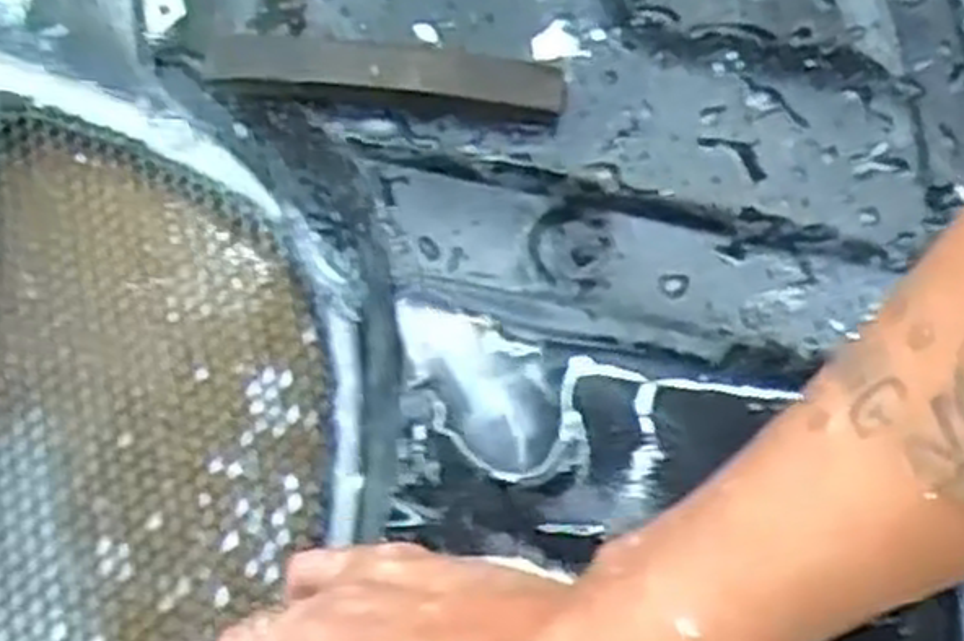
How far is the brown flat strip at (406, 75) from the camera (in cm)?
46.9
